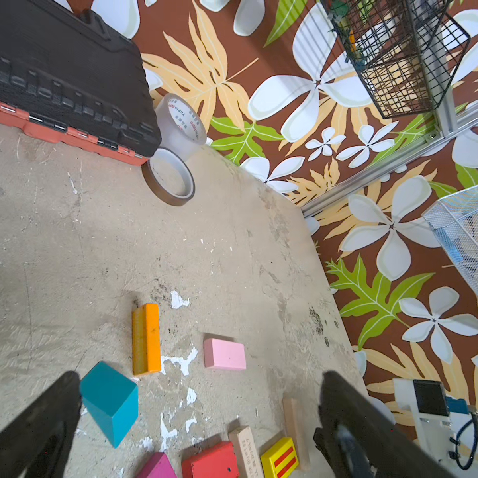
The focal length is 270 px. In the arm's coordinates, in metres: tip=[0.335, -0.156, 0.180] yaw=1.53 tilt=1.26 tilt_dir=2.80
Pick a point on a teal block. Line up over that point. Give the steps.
Teal block: pixel (110, 399)
Where the gripper would land: (35, 431)
Gap right in the image ≈ 0.040 m
Gap up in the image ≈ 0.020 m
Image right, in the arm's axes = (cos(yaw), sin(yaw)) = (cos(1.53), sin(1.53)) = (0.041, 0.999)
Image up, in the arm's axes = (-sin(yaw), cos(yaw)) = (-0.999, 0.041)
Move = gap right × image right + gap up × image up = 0.040 × (0.041, 0.999) + 0.020 × (-0.999, 0.041) = (-0.018, 0.041) m
New position = tip + move = (0.335, -0.156) + (-0.018, 0.041) = (0.317, -0.115) m
Distance to move = √((-0.018)² + 0.041²) = 0.045 m
Lined up before moving (within 0.02 m)? 0.045 ≥ 0.02, so no
